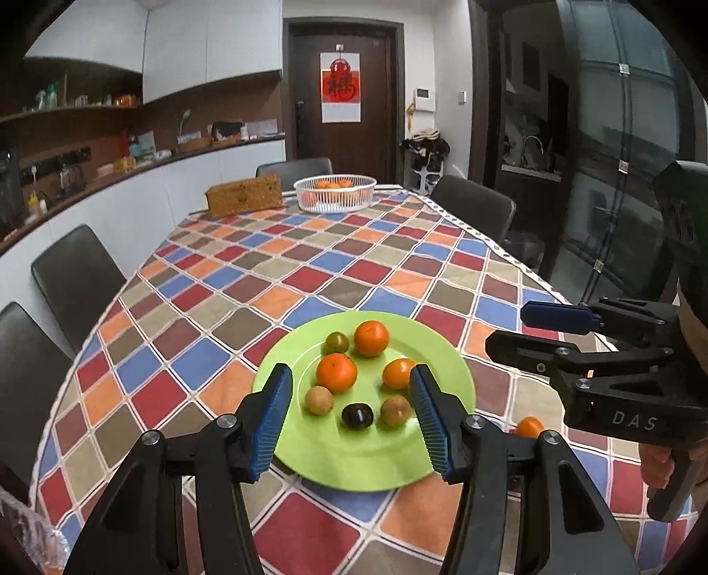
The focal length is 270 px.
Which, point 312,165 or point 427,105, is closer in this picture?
point 312,165

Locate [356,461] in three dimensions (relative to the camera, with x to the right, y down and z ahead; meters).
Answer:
(0.005, 0.134, 0.199)

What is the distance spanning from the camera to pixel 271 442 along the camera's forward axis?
86 millimetres

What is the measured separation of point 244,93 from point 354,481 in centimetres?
229.9

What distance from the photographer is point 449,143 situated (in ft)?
5.920

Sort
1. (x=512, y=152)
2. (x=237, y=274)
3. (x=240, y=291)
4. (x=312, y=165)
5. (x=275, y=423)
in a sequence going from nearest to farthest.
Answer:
(x=275, y=423) → (x=240, y=291) → (x=237, y=274) → (x=312, y=165) → (x=512, y=152)

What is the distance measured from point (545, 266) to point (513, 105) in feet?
6.262

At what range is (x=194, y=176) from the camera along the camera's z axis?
5.068 feet

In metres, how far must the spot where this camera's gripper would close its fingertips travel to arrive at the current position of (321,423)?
0.137

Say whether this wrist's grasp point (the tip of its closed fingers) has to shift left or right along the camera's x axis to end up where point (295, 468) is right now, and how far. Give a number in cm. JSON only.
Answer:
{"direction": "left", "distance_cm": 4.4}

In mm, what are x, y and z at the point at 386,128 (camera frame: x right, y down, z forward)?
(319, -1538, 2075)

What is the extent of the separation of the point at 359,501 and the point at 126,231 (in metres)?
1.530

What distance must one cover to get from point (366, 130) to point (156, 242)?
1893mm

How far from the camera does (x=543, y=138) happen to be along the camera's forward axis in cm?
202.1

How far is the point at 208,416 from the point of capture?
24.1 centimetres

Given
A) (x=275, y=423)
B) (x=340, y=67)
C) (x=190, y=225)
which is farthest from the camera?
(x=340, y=67)

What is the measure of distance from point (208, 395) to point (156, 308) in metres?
0.254

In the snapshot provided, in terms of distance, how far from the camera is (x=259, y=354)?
1.045 ft

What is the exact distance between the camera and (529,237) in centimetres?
200.6

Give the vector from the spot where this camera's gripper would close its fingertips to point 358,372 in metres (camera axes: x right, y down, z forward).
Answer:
(0.008, 0.043, 0.159)

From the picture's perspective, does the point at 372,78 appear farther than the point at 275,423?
Yes

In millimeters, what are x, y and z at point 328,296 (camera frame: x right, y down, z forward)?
(-36, -7, 420)

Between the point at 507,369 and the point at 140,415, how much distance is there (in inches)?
17.55

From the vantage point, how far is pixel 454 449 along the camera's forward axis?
7.1 cm

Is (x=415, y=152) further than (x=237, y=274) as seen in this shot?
Yes

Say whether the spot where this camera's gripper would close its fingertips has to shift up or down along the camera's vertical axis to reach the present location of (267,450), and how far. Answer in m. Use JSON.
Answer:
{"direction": "down", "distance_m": 0.017}

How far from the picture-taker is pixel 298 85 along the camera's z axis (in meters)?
1.706
